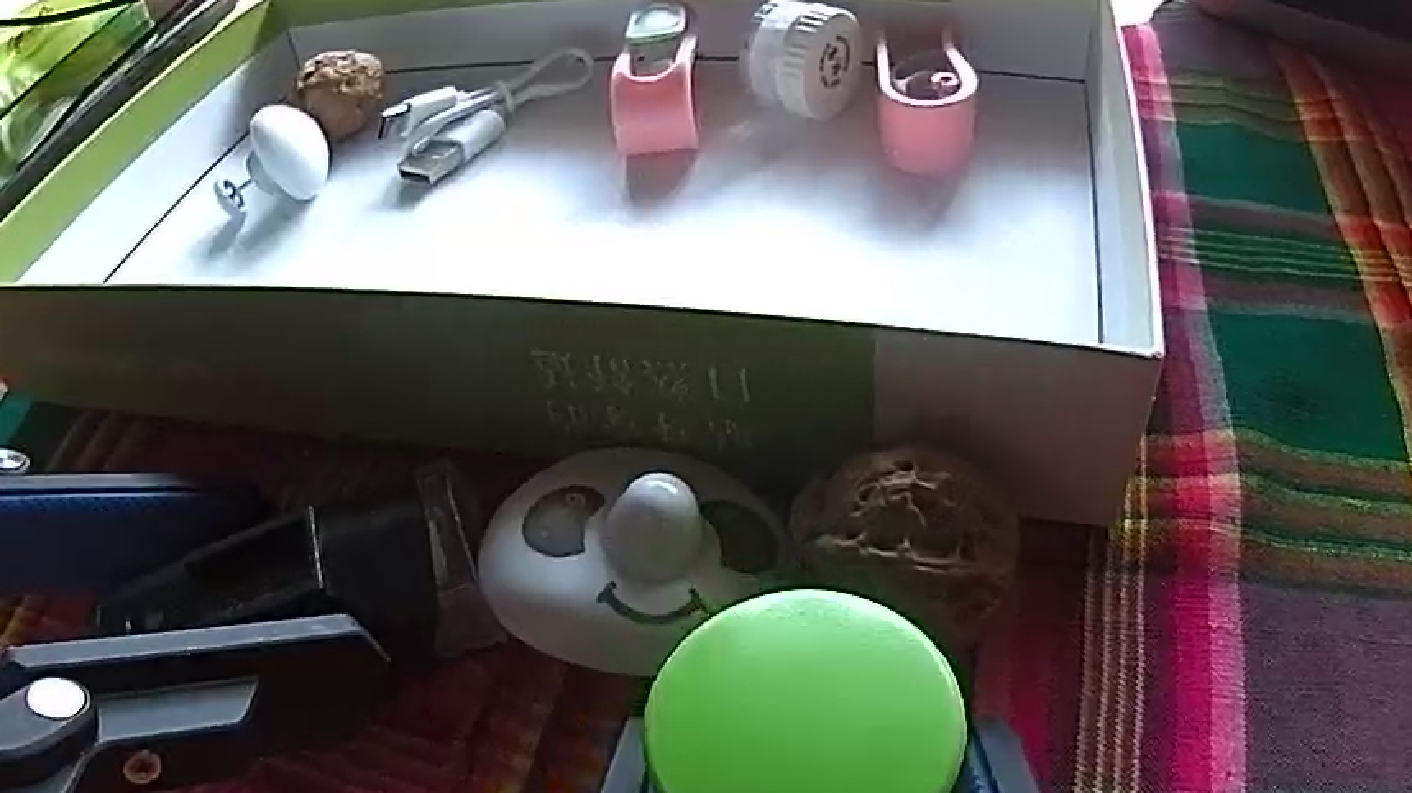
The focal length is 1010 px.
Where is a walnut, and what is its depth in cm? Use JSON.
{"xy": [902, 537], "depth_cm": 12.3}
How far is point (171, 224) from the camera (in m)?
0.225
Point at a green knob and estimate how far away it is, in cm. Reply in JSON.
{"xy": [803, 721], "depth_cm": 10.0}
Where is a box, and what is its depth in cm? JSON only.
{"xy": [521, 316], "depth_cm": 13.6}
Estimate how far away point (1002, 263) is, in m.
0.190
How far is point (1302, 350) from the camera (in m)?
0.175
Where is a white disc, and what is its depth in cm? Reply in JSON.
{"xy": [639, 560], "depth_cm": 12.6}
